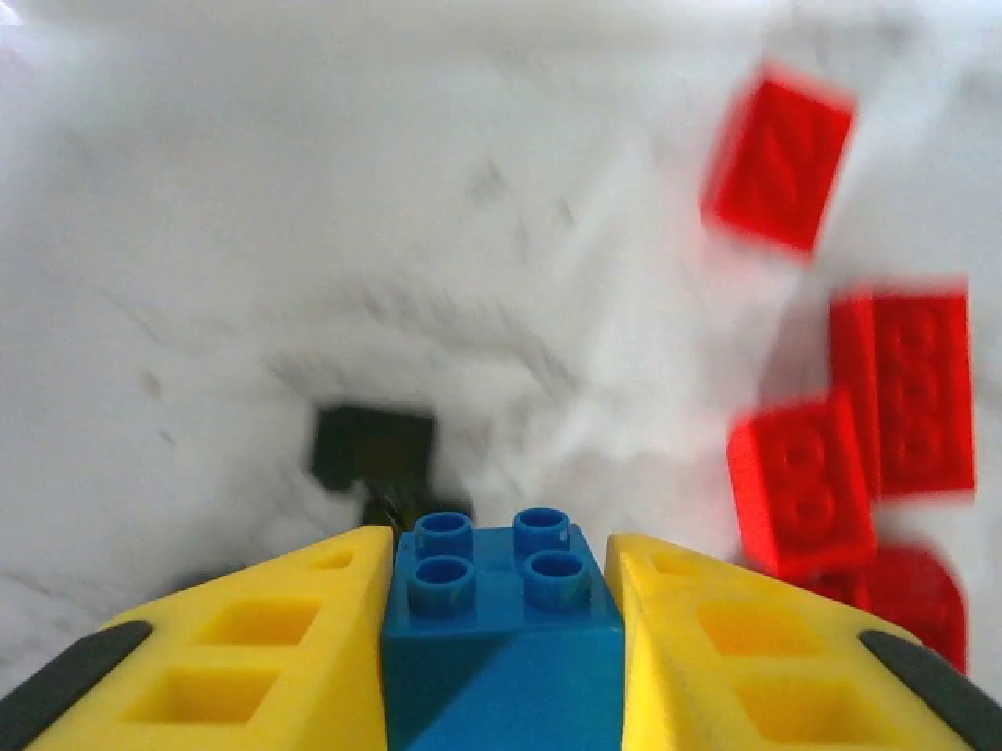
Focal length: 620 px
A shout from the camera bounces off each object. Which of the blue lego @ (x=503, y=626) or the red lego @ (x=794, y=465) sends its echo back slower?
the red lego
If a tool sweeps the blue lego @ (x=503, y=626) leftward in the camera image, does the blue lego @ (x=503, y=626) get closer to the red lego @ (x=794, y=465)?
no
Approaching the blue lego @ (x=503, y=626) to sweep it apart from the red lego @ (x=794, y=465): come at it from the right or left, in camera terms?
right
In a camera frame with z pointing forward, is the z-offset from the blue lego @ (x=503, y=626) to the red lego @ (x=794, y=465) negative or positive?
positive
